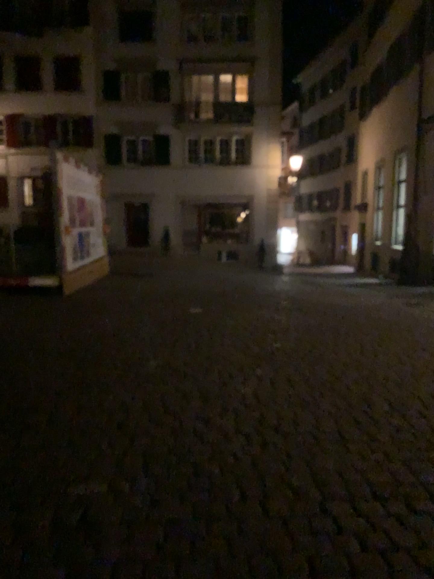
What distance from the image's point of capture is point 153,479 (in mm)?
2619

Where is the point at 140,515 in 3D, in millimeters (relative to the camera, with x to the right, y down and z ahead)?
(-355, 1088, 2283)

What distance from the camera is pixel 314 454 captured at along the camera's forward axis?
9.60 feet

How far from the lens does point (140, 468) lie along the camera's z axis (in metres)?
2.73

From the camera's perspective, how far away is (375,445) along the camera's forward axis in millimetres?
3059

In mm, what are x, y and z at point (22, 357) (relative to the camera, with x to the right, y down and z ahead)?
(-1831, 702, 4617)

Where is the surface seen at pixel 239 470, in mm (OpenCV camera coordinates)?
(131, 1045, 2723)

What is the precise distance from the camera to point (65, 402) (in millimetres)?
3611

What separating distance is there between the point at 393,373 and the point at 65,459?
3.01 metres

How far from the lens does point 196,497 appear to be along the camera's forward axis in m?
2.45

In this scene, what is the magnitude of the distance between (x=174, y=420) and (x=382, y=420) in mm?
1461

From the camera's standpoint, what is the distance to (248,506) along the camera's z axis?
7.79ft

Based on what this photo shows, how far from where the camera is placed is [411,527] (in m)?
2.26

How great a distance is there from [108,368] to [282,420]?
1.77 metres

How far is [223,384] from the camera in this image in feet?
13.6
